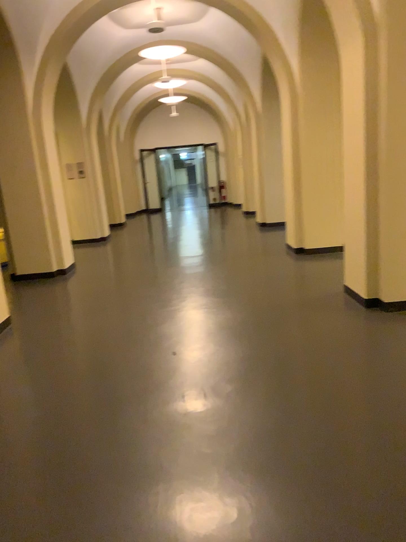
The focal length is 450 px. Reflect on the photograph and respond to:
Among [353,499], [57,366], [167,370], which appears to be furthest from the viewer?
[57,366]

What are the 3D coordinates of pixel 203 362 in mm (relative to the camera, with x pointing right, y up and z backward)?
(7, -707, -3283)

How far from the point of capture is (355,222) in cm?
408

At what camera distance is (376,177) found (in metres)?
3.86

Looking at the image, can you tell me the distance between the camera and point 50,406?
9.23 feet

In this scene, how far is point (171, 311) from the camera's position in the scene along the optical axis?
449 centimetres

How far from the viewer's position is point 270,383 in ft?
9.44

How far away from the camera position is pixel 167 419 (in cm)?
257

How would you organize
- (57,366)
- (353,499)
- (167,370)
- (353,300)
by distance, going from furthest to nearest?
(353,300)
(57,366)
(167,370)
(353,499)

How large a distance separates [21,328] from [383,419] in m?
3.35

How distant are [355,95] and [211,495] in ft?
11.1

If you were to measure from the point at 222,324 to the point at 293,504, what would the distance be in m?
2.22

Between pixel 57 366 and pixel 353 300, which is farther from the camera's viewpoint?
pixel 353 300

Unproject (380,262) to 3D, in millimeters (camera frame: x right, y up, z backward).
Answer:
(1579, 22, -3979)

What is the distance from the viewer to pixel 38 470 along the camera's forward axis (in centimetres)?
221

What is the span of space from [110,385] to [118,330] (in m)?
1.10

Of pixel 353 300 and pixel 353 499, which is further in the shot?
pixel 353 300

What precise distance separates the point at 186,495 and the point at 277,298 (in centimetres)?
279

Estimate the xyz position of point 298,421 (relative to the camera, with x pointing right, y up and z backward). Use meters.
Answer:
(0.52, -0.85, -2.44)

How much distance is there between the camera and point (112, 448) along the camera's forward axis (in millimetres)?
2330

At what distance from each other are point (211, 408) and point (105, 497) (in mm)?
831

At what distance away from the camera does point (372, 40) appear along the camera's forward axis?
3.69 meters
